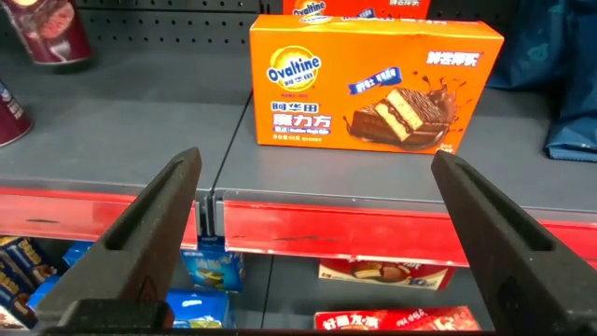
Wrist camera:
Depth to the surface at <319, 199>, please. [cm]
~23.6 cm
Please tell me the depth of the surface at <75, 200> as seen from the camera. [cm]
~24.2 cm
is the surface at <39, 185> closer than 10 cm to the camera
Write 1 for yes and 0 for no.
0
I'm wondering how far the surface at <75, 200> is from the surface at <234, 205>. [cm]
~12.9 cm
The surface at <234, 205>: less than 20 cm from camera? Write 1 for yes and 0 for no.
0
